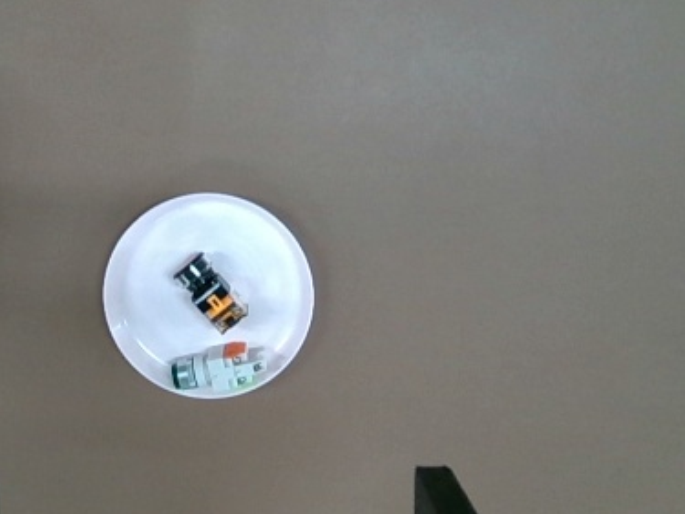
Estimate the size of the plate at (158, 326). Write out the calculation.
True span ~ 18.3 cm
Opposite edges: (105, 296), (313, 296)
Span in pixels = 313 - 105 = 208 px
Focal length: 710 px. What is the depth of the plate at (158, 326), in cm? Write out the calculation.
Depth = focal length * true span / span in pixels = 710 * 18.3 / 208 = 62.5 cm
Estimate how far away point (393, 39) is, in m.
0.599
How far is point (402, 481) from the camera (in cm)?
65.6
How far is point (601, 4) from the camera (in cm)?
59.0
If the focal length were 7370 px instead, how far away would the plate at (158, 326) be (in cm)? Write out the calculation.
Depth = focal length * true span / span in pixels = 7370 * 18.3 / 208 = 648.4 cm
